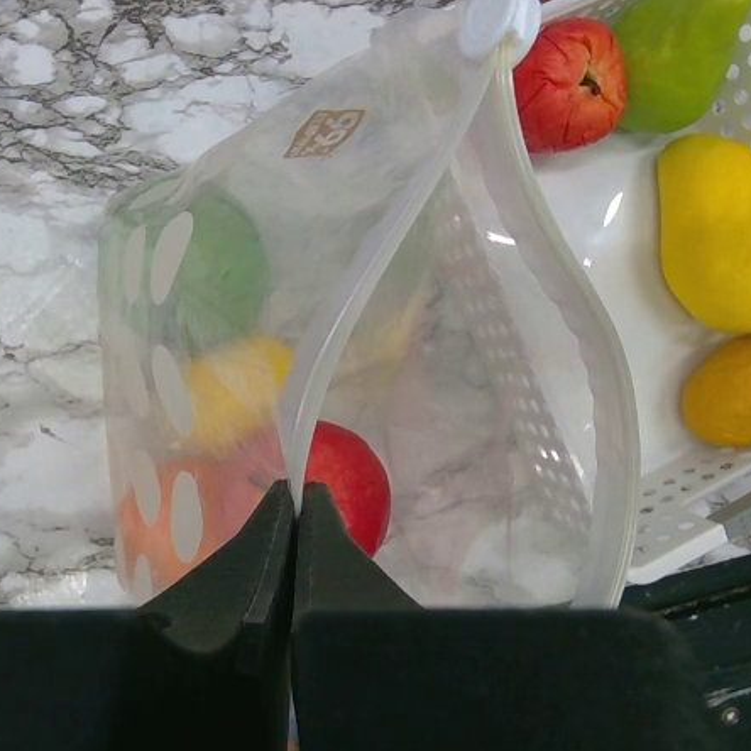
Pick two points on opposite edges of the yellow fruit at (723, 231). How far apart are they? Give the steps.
Actual size ~ 11.0 cm
Endpoints: (721, 137), (726, 329)
Apparent size = sqrt((726 - 721)**2 + (329 - 137)**2) = 192 px
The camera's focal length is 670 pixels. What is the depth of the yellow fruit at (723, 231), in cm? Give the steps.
Distance = focal length * actual size / apparent size = 670 * 11.0 / 192 = 38.4 cm
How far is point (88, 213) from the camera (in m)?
0.355
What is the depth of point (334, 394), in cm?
38.6
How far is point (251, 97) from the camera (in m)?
0.367
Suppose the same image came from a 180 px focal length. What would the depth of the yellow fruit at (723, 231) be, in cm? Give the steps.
Distance = focal length * actual size / apparent size = 180 * 11.0 / 192 = 10.3 cm
